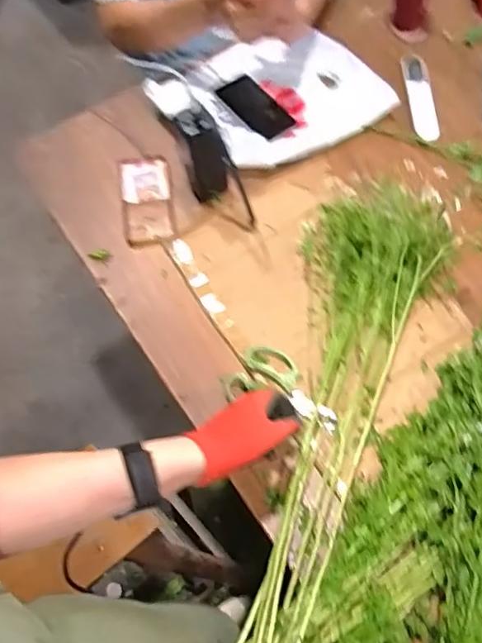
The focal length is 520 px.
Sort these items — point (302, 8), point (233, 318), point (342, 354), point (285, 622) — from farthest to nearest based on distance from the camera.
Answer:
1. point (302, 8)
2. point (233, 318)
3. point (342, 354)
4. point (285, 622)

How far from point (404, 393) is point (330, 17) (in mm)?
791

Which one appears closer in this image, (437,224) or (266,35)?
(437,224)

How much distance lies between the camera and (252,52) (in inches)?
42.16

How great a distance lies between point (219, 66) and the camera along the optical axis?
1094 mm

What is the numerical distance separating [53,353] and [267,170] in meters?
1.11

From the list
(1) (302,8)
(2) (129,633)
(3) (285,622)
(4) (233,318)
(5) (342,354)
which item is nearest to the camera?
(2) (129,633)

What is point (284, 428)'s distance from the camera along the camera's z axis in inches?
21.92

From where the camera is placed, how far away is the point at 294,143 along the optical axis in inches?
37.59

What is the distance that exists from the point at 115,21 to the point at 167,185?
308mm

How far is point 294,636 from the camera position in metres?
0.55

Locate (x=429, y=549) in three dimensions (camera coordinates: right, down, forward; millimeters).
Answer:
(226, 273, 556)

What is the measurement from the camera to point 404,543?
0.58 metres

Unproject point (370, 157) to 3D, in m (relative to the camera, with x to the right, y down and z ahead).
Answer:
(0.230, -0.264, 0.950)

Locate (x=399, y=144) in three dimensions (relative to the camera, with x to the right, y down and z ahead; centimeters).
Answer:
(28.0, -28.8, 95.2)

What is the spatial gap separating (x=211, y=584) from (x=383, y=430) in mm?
642

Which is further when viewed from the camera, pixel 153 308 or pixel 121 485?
pixel 153 308

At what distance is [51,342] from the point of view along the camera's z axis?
179.3cm

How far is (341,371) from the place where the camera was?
2.350 ft

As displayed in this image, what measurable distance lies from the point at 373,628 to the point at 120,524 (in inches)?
15.87

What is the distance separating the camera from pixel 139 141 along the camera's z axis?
1024 millimetres

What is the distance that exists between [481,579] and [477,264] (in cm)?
49.1

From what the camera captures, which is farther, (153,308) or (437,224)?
(153,308)
